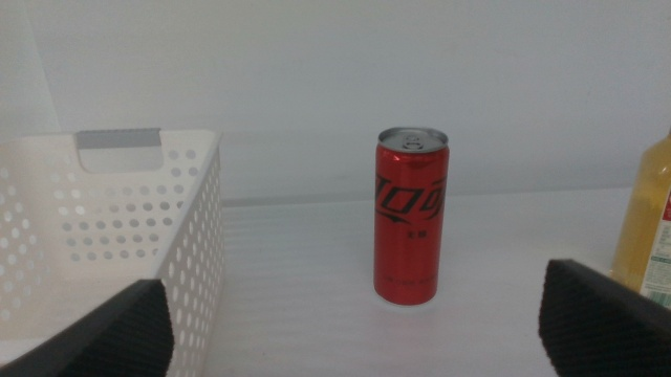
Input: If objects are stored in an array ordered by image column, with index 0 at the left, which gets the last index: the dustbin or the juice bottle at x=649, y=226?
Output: The juice bottle
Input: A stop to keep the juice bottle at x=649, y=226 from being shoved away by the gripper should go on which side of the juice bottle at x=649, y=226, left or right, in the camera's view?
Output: Right
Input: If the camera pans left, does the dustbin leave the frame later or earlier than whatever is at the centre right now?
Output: Later
